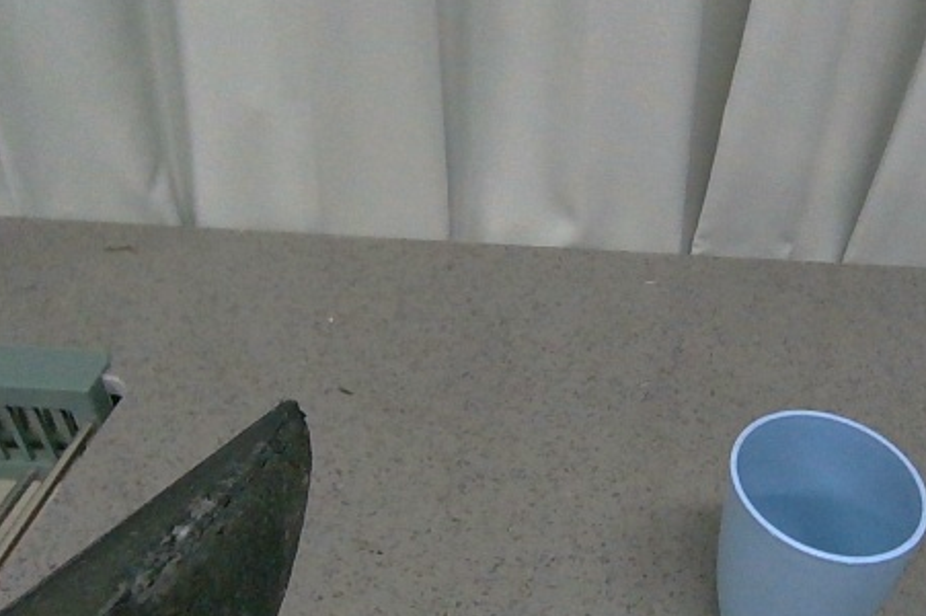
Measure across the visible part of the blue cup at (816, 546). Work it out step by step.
Physical size ≈ 7.3 cm
Opposite edges: (722, 533), (909, 559)
Apparent size = √((909 − 722)² + (559 − 533)²) = 189 px
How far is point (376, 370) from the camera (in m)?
0.522
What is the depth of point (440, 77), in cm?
58.5
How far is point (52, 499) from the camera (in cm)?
42.5
